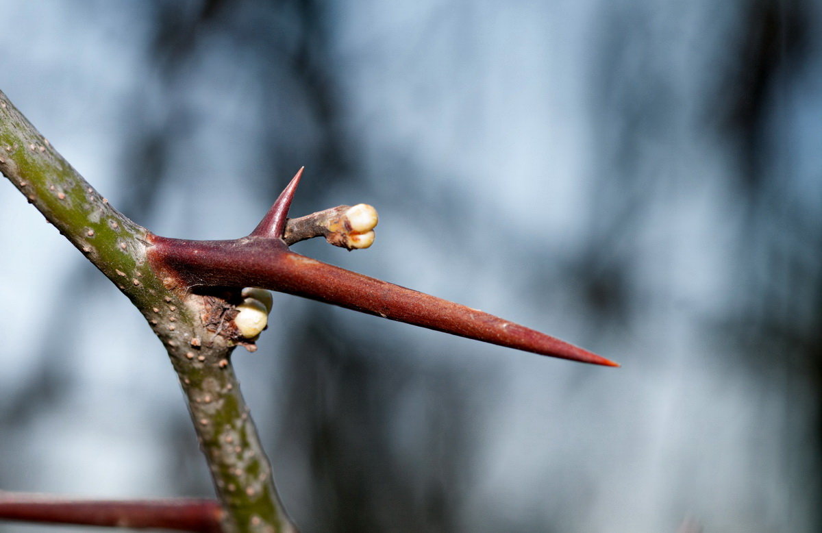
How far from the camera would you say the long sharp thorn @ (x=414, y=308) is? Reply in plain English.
I'd say 75 mm.
